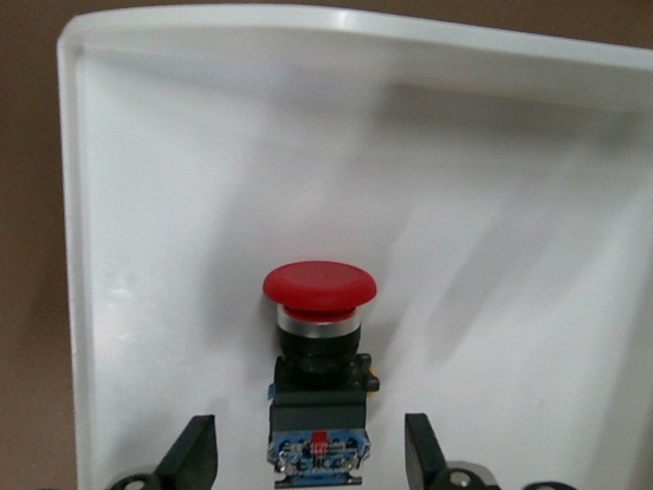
Could you work out how far sideways the hand must move to line up with the red cap at [317, 290]? In cm, please.
Answer: right by 0.3 centimetres
As seen by the hand camera, should the hand move up or down to line up on the red cap at [317, 290]?
a. down
b. up
Answer: b.
